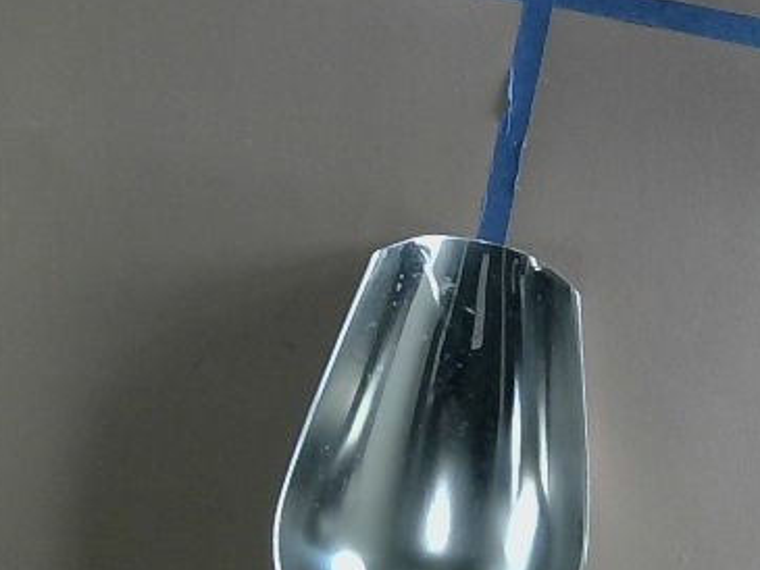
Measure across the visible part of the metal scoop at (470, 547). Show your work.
True size ≈ 9.9 cm
Edges: (275, 547), (586, 547)
Size in pixels = 586 − 275 = 311 px
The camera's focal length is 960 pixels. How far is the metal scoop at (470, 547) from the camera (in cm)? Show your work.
Distance = focal length × true size ÷ size in pixels = 960 × 9.9 ÷ 311 = 30.6 cm
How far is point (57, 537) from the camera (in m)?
0.34
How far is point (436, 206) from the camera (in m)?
0.34
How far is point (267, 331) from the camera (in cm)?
34.0
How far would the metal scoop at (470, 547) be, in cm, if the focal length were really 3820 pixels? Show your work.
Distance = focal length × true size ÷ size in pixels = 3820 × 9.9 ÷ 311 = 121.6 cm
